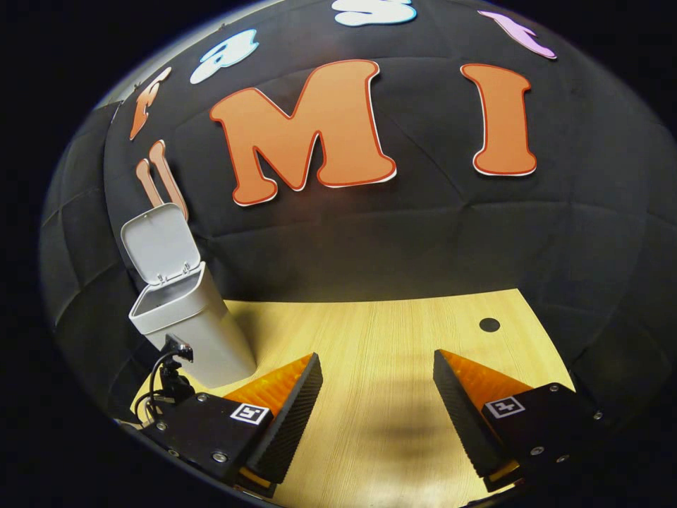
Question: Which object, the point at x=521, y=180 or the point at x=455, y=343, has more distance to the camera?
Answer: The point at x=455, y=343.

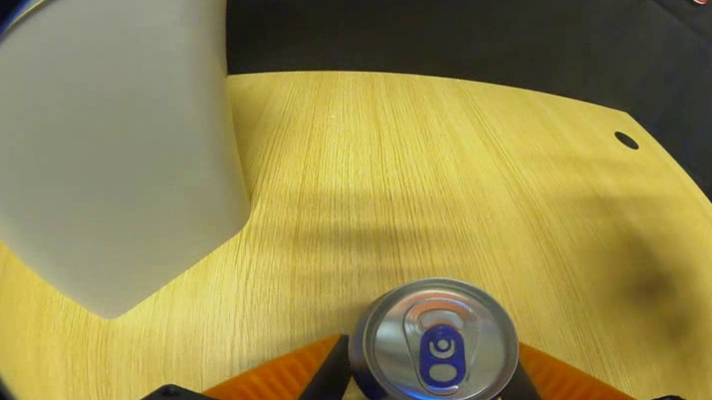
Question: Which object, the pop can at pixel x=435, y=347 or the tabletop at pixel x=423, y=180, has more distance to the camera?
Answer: The tabletop.

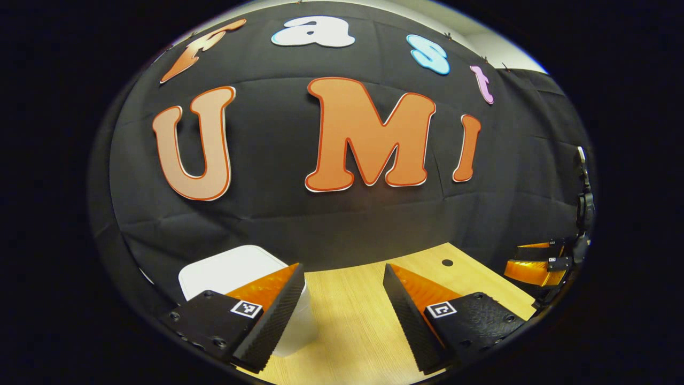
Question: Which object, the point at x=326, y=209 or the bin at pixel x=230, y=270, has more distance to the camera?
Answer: The point at x=326, y=209.

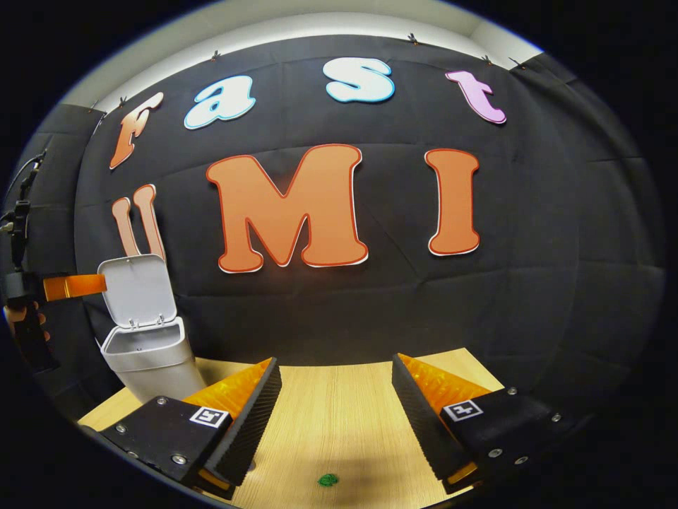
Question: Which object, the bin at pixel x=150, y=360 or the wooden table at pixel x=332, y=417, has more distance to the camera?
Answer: The wooden table.

